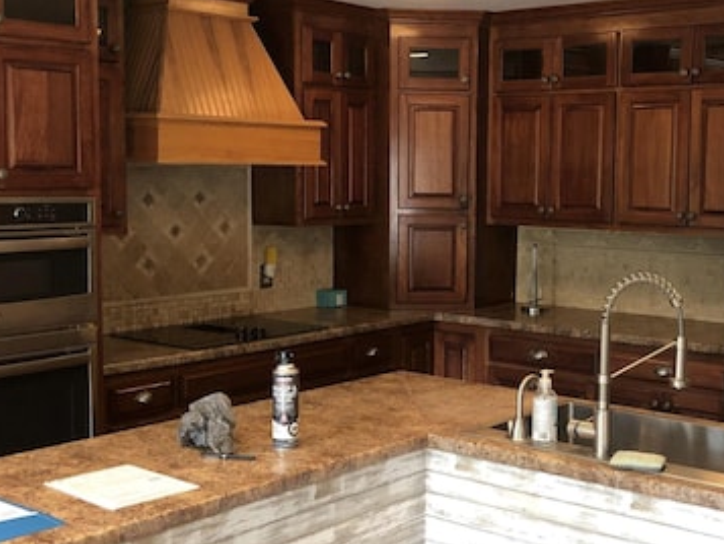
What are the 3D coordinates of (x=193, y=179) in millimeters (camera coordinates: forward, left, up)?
(5246, 843, 467)

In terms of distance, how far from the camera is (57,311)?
3.86 meters

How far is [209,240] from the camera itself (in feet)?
17.5

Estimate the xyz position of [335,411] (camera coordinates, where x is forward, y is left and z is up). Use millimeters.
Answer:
(3048, 75, -408)

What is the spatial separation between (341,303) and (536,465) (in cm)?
328

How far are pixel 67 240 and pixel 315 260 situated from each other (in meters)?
2.19

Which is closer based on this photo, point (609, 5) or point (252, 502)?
point (252, 502)

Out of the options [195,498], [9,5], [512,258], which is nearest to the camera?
[195,498]

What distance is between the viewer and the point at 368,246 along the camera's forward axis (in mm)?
5791

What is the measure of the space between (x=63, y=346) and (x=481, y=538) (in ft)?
6.11

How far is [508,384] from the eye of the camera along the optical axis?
5392 millimetres

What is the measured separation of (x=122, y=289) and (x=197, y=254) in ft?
1.55

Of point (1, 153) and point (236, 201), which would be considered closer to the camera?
point (1, 153)

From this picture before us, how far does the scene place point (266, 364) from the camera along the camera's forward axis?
4.75 m

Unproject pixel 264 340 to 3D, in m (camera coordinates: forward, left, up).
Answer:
(4.74, 0.44, -0.31)

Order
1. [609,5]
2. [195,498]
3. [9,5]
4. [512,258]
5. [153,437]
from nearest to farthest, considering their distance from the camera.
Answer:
[195,498], [153,437], [9,5], [609,5], [512,258]

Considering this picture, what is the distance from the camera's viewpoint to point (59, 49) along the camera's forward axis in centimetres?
381

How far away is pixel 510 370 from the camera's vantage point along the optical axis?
17.6 ft

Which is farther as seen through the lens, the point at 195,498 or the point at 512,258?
the point at 512,258

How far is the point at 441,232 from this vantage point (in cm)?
567

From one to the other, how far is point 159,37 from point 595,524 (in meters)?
3.03

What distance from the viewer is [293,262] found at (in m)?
5.78

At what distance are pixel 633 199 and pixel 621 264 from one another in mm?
614
